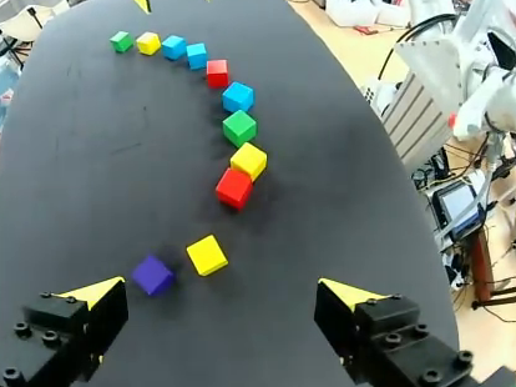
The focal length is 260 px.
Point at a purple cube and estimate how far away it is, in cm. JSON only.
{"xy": [152, 275], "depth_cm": 25.4}
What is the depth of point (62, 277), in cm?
28.7
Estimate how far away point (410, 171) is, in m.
0.724
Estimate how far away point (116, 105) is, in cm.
39.1
